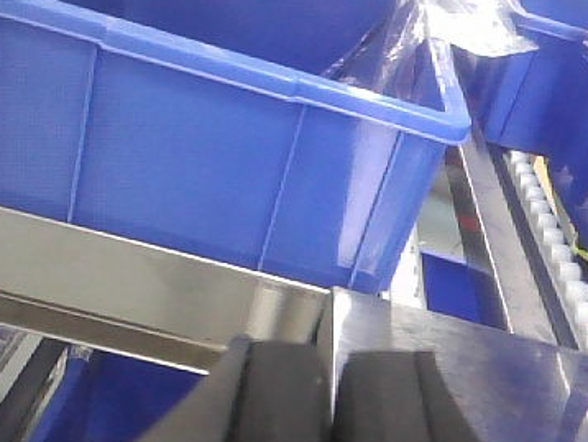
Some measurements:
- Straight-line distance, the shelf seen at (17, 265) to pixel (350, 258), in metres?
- 0.242 m
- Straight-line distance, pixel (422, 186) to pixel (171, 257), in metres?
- 0.186 m
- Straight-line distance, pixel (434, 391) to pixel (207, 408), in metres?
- 0.029 m
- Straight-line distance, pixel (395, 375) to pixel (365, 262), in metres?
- 0.485 m
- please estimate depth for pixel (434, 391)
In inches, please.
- 4.1 in
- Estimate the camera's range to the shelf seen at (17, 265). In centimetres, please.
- 60.1 cm
